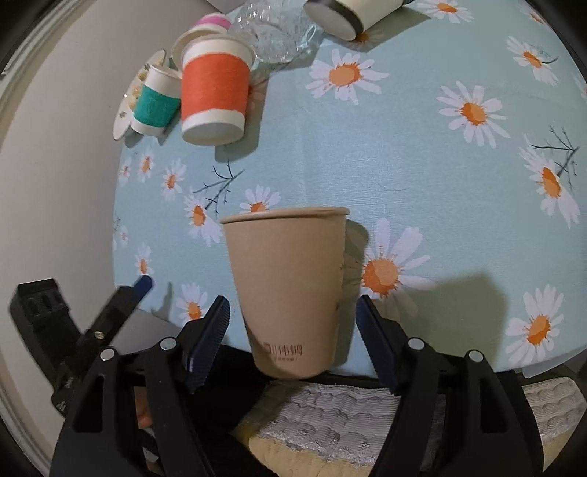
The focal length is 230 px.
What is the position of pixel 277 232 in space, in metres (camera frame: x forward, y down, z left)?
(0.095, -0.005, 0.006)

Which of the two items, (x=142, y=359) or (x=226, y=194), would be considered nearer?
(x=142, y=359)

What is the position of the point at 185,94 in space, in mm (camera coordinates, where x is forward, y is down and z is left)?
(143, -125, 88)

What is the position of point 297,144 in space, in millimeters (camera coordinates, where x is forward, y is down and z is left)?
(159, -75, -5)

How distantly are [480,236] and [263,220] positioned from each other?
12.5 centimetres

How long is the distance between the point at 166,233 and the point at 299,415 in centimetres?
38.2

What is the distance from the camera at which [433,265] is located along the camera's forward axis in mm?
114

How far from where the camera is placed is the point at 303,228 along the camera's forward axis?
96 millimetres

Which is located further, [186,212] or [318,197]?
[186,212]

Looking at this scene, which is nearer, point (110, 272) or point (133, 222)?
point (133, 222)

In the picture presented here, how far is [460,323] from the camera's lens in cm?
10.3

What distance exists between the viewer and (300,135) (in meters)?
0.158

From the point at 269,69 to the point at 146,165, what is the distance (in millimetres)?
234

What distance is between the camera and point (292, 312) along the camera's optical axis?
104 millimetres

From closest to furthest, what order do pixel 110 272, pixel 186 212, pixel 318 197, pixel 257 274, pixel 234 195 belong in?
pixel 257 274
pixel 318 197
pixel 234 195
pixel 186 212
pixel 110 272

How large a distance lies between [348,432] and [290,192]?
39.0 cm

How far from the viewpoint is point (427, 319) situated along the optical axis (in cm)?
11.4

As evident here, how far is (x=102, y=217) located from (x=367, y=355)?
28.79 inches

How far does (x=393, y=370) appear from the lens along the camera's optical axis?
6.6 centimetres

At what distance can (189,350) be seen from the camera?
73 mm

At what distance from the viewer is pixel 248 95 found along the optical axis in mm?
185

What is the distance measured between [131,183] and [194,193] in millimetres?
209

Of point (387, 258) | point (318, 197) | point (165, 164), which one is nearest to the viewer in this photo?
point (387, 258)
